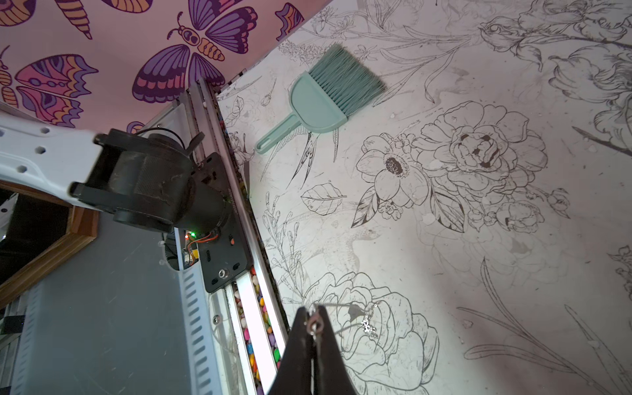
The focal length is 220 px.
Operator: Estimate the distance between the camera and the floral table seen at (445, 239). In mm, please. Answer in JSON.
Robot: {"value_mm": 214}
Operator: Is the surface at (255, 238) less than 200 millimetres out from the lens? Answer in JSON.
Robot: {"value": false}
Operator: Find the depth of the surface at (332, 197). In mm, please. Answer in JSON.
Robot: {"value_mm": 275}
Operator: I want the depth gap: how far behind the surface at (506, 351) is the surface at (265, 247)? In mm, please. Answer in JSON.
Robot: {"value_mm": 113}
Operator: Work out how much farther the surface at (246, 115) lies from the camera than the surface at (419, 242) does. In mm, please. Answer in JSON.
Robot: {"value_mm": 166}
